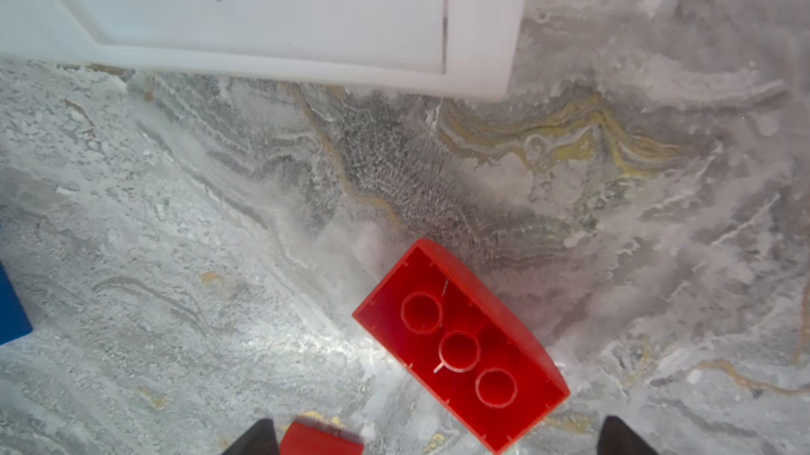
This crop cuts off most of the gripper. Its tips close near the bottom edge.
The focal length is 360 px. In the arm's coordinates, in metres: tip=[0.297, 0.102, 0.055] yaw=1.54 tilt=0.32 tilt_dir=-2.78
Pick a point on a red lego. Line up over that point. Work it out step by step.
Red lego: pixel (433, 313)
Where the gripper would land: (439, 390)
Offset right in the picture ≈ -0.002 m
Offset up in the picture ≈ 0.024 m
Picture right, in the arm's axes = (cos(yaw), sin(yaw)) = (cos(1.54), sin(1.54)) = (0.031, 1.000)
Picture up, in the arm's axes = (-sin(yaw), cos(yaw)) = (-1.000, 0.031)
Move = offset right * picture right + offset up * picture up = -0.002 * (0.031, 1.000) + 0.024 * (-1.000, 0.031) = (-0.024, -0.001) m
Target = tip + move = (0.297, 0.102) + (-0.024, -0.001) = (0.273, 0.101) m
Length of the move = sqrt((-0.024)^2 + (-0.001)^2) = 0.024 m
Lined up before the move (within 0.02 m)? 0.024 >= 0.02, so no
